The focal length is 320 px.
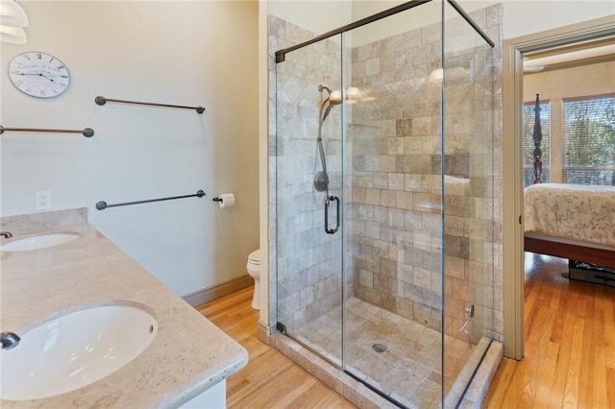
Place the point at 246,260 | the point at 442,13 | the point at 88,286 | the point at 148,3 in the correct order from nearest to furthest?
the point at 88,286 < the point at 442,13 < the point at 148,3 < the point at 246,260

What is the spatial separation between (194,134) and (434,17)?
2.01 metres

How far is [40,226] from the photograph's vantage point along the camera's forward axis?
1.91 metres

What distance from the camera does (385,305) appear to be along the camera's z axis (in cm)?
270

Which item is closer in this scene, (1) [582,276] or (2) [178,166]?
(2) [178,166]

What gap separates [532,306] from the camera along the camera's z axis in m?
2.80

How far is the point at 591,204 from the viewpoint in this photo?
10.4ft

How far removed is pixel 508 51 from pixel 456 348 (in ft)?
6.07

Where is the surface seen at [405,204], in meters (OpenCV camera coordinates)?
(0.79, 0.00, 2.54)

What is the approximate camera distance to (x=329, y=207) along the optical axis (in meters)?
2.60

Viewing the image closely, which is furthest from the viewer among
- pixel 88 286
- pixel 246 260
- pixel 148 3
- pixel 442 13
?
pixel 246 260

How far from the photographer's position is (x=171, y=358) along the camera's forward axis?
70 centimetres

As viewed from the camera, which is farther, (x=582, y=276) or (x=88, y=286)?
(x=582, y=276)

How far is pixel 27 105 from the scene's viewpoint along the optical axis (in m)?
1.84

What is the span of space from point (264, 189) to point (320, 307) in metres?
1.09

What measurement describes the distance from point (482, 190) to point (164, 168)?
2315 mm

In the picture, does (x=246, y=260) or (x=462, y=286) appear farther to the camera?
(x=246, y=260)

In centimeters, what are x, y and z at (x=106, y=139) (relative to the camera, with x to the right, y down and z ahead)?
(-138, -45, 217)

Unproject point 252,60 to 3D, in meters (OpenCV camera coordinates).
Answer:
(-0.52, -1.36, 2.97)

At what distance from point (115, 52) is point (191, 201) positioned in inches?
46.6

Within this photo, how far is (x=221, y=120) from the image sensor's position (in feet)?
9.21

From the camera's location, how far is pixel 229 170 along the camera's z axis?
9.51 feet

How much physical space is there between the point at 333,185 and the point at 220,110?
3.98 feet
